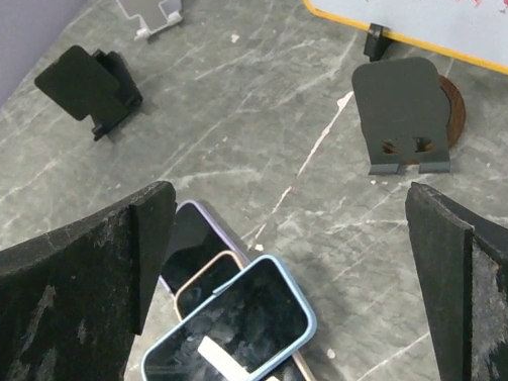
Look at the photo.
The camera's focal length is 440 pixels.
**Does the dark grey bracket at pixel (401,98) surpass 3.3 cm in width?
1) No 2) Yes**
2

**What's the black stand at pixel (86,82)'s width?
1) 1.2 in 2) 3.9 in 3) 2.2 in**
2

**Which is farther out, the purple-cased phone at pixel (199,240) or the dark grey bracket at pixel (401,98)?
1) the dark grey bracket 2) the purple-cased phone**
2

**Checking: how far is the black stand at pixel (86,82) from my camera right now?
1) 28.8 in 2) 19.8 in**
2

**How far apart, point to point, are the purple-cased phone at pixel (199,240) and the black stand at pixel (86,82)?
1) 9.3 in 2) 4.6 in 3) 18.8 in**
1

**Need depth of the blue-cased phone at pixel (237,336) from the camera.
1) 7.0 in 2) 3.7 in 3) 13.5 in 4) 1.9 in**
3

